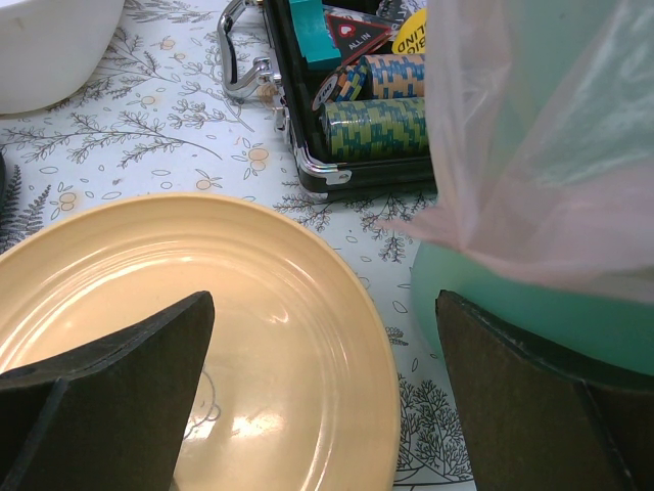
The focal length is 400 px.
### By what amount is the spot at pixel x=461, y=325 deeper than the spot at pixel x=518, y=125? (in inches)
Approx. 1.3 inches

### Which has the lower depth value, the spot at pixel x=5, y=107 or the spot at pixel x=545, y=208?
The spot at pixel x=545, y=208

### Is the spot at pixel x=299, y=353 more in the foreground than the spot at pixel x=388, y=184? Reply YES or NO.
YES

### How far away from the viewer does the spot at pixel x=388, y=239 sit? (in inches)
Approx. 9.5 inches

